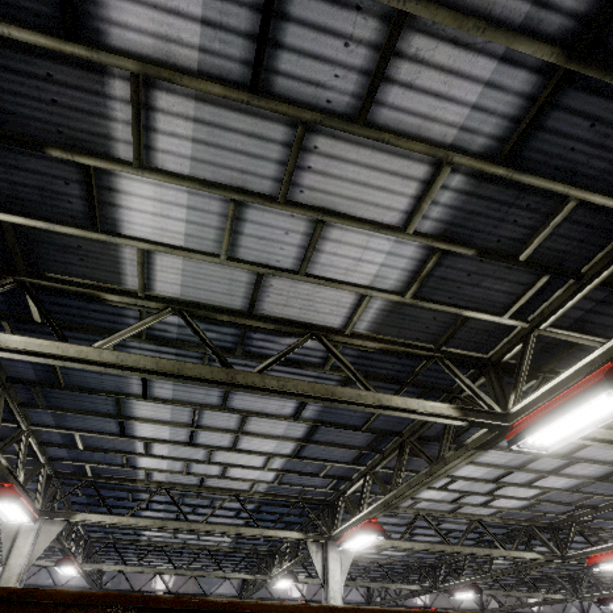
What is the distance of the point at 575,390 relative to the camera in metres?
4.87

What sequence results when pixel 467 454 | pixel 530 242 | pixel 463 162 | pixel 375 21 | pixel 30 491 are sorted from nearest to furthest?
1. pixel 375 21
2. pixel 463 162
3. pixel 530 242
4. pixel 467 454
5. pixel 30 491

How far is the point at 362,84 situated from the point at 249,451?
25.9ft

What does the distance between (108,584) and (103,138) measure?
25.0 metres

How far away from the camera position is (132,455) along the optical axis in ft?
31.2

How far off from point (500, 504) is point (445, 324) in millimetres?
9211

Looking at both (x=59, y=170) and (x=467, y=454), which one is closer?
(x=59, y=170)

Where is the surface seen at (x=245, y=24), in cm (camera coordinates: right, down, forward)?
(-47, -212, 332)

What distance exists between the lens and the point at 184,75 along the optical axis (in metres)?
3.51

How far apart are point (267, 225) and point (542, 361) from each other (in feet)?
16.0

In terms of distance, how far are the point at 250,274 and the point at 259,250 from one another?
410 millimetres

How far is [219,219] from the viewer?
4.64 meters

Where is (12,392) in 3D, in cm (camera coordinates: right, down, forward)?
(-534, 157, 739)

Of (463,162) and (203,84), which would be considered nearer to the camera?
(203,84)

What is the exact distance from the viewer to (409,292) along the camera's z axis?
540cm

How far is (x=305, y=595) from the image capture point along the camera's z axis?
23.2 m

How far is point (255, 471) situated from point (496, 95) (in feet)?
30.9

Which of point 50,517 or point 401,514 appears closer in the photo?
point 50,517

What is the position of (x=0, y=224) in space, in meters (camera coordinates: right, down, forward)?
(-3.43, -0.91, 4.68)

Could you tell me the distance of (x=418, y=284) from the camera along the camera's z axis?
208 inches

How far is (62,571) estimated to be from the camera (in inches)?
537

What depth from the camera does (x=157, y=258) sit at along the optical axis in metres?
5.06

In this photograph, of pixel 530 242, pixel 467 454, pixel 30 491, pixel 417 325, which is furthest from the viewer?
pixel 30 491
